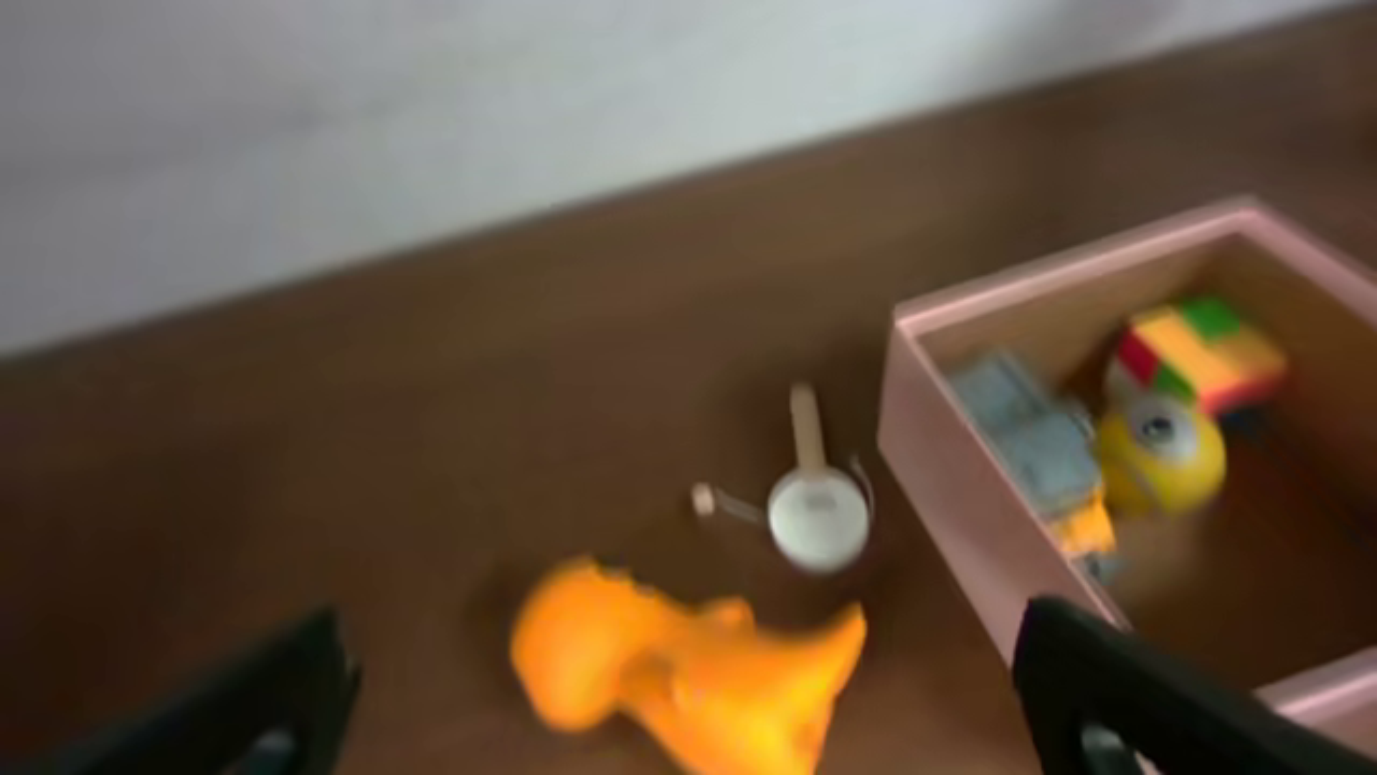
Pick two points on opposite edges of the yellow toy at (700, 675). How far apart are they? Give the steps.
Physical size ≈ 13.4 cm
Opposite edges: (513, 642), (833, 699)
Apparent size = √((833 − 513)² + (699 − 642)²) = 325 px
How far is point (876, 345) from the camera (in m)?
0.443
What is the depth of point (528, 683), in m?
0.293
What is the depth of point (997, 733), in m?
0.289
